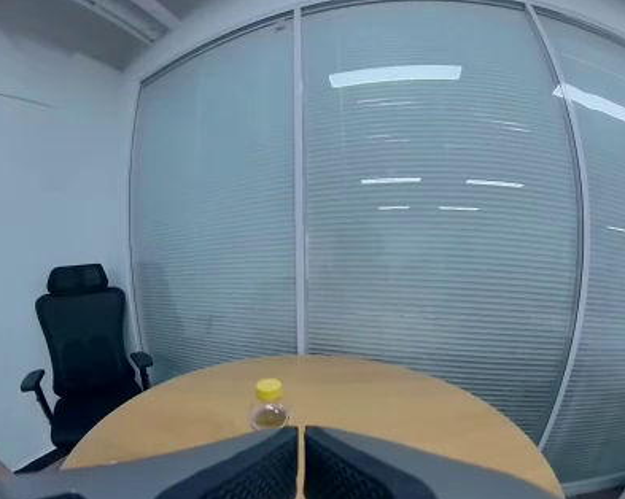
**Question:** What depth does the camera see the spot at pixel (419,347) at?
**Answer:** around 79.8 centimeters

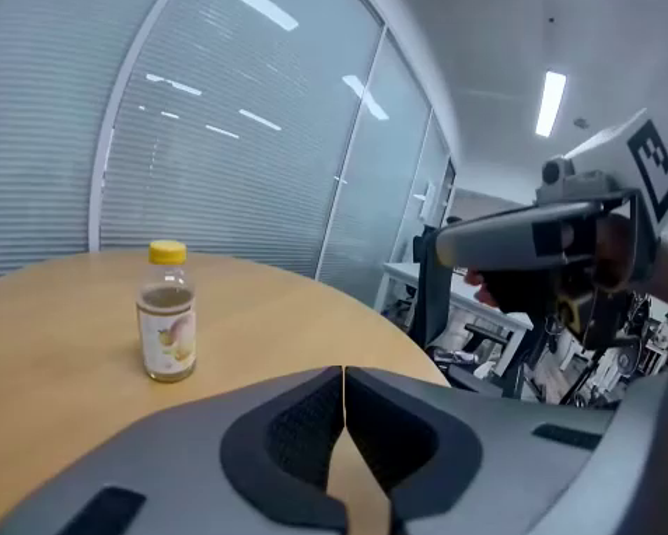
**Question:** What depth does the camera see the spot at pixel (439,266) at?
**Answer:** around 80.6 centimeters

